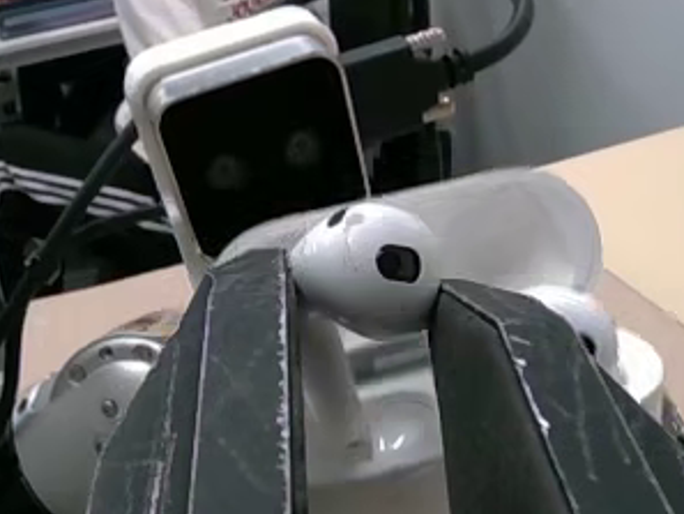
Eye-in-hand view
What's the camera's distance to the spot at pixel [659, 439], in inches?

2.7 in

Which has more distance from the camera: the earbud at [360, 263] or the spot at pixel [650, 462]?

the earbud at [360, 263]

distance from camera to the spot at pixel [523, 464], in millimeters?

69 mm

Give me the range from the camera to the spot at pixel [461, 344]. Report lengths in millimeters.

87 mm

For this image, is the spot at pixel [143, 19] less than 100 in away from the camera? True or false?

true

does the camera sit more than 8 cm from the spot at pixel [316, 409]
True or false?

true

